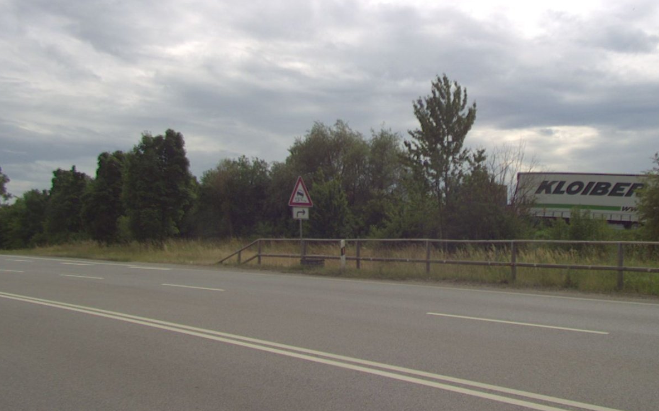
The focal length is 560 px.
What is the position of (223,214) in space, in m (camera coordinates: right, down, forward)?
(-9.32, 0.81, 50.07)

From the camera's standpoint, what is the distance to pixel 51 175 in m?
65.5

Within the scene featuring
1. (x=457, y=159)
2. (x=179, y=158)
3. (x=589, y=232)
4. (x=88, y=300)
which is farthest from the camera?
(x=179, y=158)

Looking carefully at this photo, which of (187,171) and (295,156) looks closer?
(187,171)

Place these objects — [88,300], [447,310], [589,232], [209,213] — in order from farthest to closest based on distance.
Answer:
[209,213], [589,232], [88,300], [447,310]

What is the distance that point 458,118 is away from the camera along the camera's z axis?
27.6 metres

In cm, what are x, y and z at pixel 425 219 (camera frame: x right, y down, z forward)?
(511, 71, 2899)

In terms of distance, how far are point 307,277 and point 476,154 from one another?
1448 centimetres

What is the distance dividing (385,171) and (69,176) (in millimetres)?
40337

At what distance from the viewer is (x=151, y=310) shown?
1074cm

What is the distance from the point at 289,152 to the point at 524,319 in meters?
43.6

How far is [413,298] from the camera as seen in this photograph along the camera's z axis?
38.9 ft

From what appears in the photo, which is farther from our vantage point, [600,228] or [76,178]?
[76,178]

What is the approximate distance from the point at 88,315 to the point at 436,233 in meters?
26.4

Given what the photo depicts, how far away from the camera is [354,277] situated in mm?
16518

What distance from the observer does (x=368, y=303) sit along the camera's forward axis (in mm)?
11073

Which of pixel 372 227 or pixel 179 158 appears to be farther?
pixel 179 158

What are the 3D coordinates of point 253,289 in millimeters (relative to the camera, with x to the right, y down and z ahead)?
(-1929, 2107, 14470)

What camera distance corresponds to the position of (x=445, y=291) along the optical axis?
1317cm

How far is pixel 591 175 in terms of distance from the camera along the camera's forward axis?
3750cm

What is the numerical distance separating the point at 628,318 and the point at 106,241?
146ft

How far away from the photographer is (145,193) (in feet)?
127

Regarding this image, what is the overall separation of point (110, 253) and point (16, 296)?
25.7m
